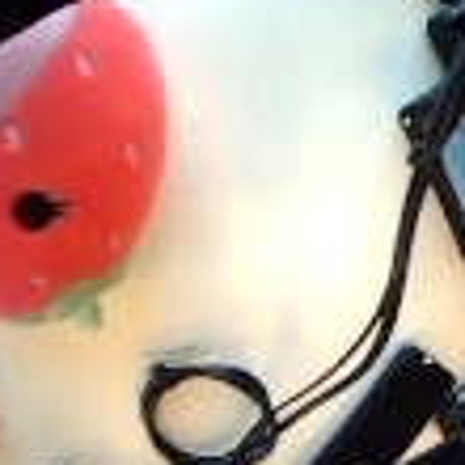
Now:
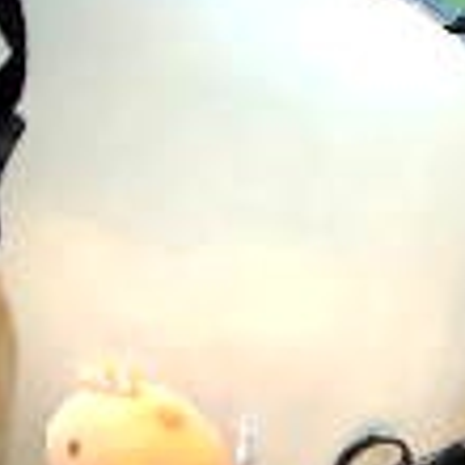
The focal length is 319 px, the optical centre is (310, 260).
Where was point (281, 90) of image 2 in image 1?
out of view
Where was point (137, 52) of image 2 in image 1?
out of view
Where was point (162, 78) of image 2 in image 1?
out of view
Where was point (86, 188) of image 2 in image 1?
out of view
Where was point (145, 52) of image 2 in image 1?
out of view
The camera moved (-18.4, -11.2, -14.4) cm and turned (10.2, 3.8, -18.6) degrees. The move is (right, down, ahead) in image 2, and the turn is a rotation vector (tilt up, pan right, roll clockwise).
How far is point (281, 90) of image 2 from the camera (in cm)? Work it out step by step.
Match in image 1: out of view, so can't triangulate
Depth ≈ 21.5 cm
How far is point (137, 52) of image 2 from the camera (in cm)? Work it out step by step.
Match in image 1: out of view, so can't triangulate
Depth ≈ 17.0 cm
